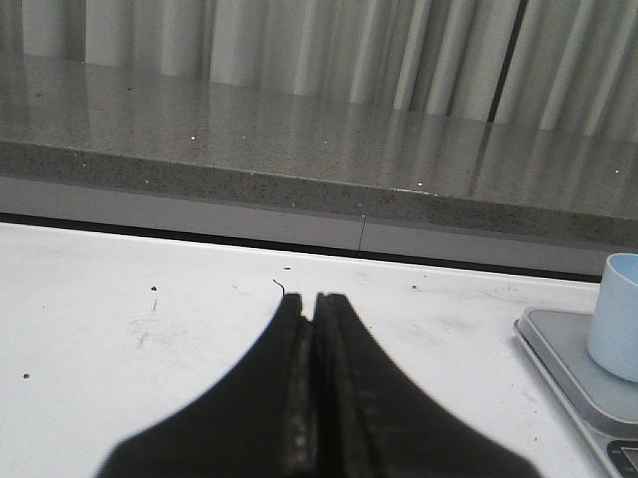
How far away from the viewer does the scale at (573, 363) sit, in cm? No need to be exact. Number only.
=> 40
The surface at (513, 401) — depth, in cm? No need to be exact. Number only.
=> 40
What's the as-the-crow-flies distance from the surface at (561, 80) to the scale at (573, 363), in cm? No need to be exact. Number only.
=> 97
